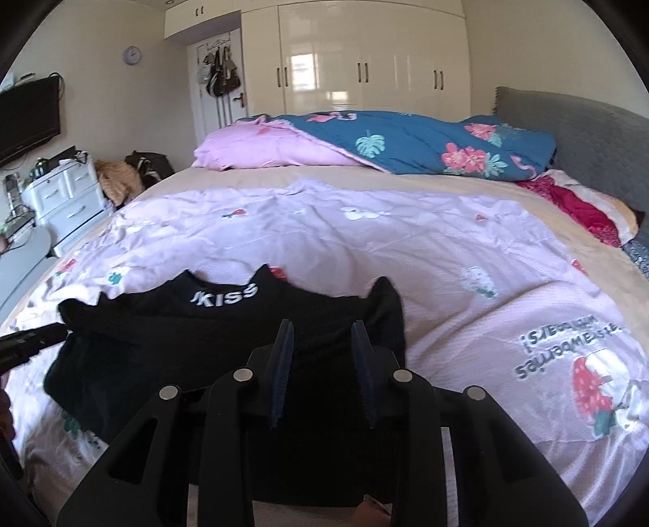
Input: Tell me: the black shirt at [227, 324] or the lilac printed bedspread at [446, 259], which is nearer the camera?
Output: Going with the black shirt.
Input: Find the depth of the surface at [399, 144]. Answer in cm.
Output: It's 81.4 centimetres away.
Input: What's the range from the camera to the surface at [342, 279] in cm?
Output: That's 33.6 centimetres.
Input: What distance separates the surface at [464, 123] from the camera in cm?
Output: 83.5 centimetres, roughly.
